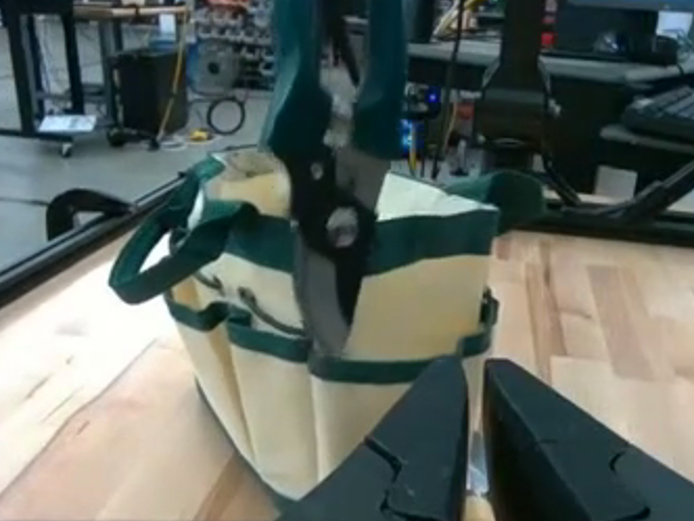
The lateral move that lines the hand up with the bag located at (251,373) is 7 centimetres left.
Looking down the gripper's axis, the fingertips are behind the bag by 14 centimetres.
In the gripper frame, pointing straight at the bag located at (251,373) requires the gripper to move down.
